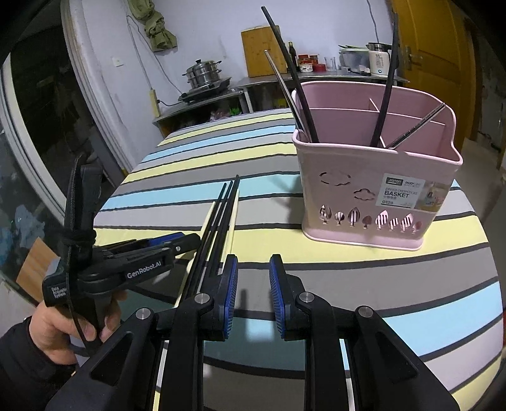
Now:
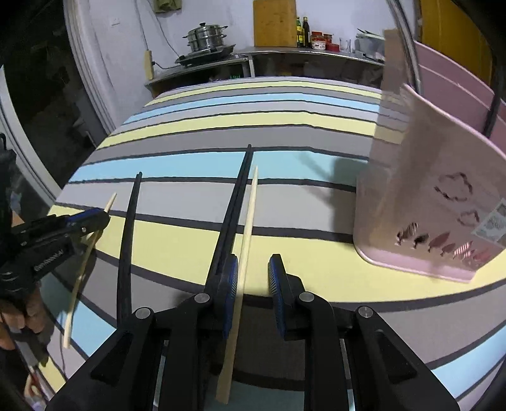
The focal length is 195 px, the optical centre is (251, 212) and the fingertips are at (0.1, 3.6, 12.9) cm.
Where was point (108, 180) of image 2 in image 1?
[138, 206]
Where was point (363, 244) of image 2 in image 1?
[306, 228]
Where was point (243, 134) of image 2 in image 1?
[234, 167]
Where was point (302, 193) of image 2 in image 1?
[269, 202]
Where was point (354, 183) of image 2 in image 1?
[302, 190]
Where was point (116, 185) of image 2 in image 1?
[146, 210]
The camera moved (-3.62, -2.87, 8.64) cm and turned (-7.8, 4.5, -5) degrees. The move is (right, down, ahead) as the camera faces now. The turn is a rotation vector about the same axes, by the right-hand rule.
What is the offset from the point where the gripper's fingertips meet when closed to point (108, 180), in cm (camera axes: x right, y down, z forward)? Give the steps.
Match in image 1: (138, 206)
Lens distortion: too large to triangulate
Depth ≈ 22.7 cm
Right of the camera ≈ -21.2 cm
Down from the camera ≈ -4.7 cm
Offset = (right, down, depth) - fingertips = (-21.2, -4.7, 22.7) - (0.1, 3.6, 12.9) = (-21.3, -8.3, 9.8) cm
Between the fingers? no
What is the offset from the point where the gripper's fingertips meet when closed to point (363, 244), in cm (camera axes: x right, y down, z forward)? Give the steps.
Match in image 1: (306, 228)
Lens distortion: too large to triangulate
Depth ≈ 11.7 cm
Right of the camera ≈ 7.6 cm
Down from the camera ≈ 2.2 cm
Offset = (right, down, depth) - fingertips = (7.6, 2.2, 11.7) - (0.1, 3.6, 12.9) = (7.5, -1.4, -1.2) cm
Between the fingers? no
